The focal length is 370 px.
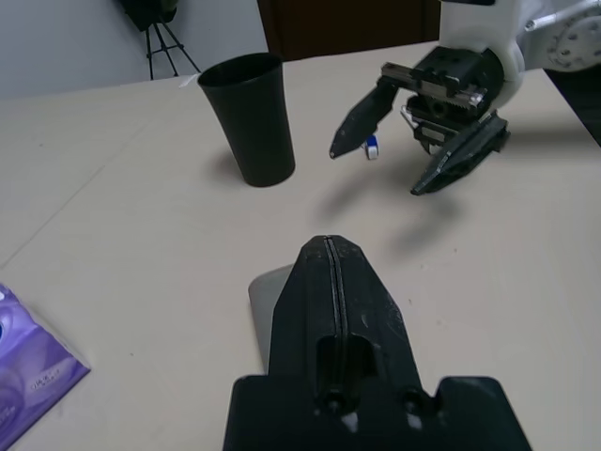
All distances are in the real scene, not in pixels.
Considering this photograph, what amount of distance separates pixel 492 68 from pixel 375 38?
1.891 m

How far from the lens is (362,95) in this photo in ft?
1.681

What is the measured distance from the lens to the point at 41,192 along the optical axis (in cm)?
49.1

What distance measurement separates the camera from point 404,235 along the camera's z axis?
30.0 centimetres

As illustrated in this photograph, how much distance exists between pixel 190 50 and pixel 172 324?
2376 mm

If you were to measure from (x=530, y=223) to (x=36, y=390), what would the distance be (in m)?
0.366

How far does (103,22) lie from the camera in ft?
6.014

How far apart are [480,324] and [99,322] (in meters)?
0.286

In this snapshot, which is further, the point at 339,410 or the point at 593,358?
the point at 593,358

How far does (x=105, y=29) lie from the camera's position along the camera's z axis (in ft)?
6.031

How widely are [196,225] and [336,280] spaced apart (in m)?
0.300

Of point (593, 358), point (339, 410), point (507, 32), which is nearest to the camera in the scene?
point (339, 410)

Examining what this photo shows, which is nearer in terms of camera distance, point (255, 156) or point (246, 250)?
point (246, 250)

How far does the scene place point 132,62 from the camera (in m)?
2.021

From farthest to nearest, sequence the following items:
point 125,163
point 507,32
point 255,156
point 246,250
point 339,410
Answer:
1. point 125,163
2. point 255,156
3. point 246,250
4. point 507,32
5. point 339,410

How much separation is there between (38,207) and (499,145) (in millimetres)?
517

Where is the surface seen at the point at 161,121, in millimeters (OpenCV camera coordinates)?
(-226, -169, 592)

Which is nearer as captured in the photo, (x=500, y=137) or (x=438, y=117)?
(x=500, y=137)

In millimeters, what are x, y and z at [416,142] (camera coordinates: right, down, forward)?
(125, -91, 398)

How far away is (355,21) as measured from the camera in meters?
1.880

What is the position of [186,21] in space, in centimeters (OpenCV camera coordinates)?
(-68.1, -121.4, 215.5)

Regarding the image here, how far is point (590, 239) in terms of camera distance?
0.258m

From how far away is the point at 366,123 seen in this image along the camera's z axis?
0.270 m
